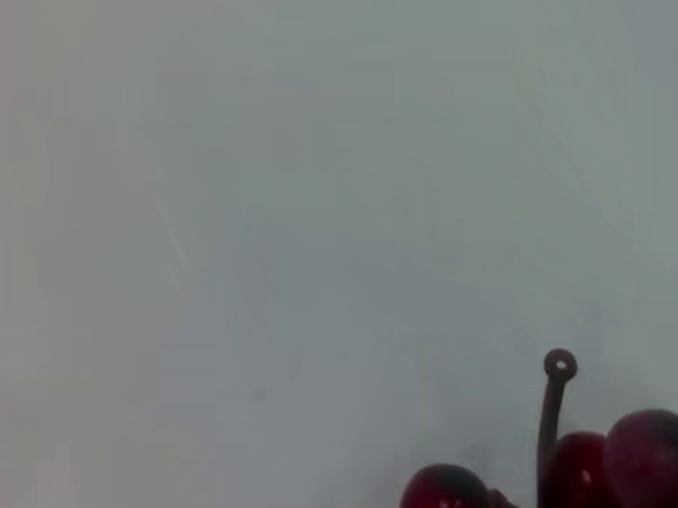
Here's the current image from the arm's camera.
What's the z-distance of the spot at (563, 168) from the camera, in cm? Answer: 28.1cm.
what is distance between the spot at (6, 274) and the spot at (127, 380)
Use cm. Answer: 4.3cm.
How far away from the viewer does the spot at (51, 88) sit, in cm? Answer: 30.7cm.
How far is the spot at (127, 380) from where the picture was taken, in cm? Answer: 27.0cm.
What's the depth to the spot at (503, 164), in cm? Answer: 28.3cm.
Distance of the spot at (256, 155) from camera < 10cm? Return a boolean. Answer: False
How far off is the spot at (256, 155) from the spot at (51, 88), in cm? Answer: 6.1cm.
